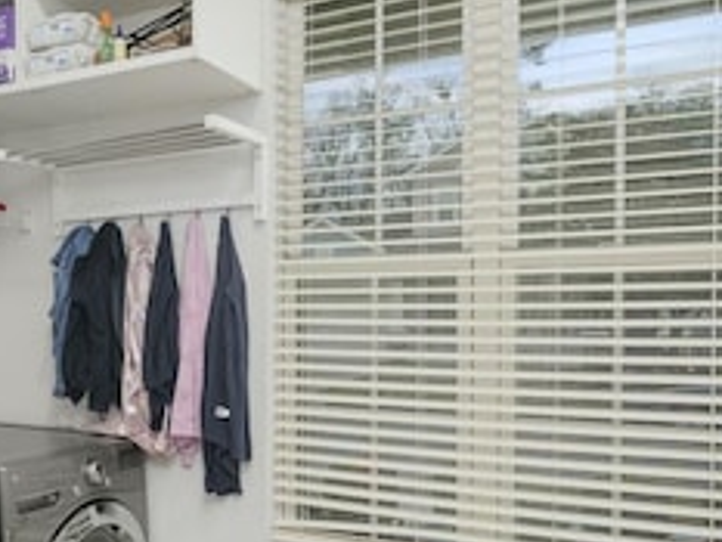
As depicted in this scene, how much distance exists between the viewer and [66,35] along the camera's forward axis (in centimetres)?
221

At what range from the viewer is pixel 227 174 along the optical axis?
7.89ft

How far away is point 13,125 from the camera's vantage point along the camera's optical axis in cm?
261

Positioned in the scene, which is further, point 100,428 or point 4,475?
point 100,428

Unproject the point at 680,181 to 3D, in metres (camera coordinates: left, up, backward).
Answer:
(-0.66, 0.18, -2.08)

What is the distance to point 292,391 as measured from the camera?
7.72 ft

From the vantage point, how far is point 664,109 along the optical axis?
2095mm

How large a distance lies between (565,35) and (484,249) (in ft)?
1.69

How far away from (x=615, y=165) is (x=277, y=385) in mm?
975

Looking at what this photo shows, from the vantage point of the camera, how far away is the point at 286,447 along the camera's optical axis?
2.34 m

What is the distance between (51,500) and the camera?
6.39 ft

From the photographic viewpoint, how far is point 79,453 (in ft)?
6.87

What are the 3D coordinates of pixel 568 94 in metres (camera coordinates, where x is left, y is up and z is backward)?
(-0.44, 0.39, -2.16)

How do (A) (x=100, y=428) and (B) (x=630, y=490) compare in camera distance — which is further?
(A) (x=100, y=428)

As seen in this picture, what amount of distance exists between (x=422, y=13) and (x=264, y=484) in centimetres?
129

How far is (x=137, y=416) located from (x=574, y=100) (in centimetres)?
136

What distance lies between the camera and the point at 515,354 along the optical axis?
216cm

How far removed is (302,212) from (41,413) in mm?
1049

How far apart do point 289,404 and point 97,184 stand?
0.89 m

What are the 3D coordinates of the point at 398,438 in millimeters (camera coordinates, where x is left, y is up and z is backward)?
(-77, -432, -2246)
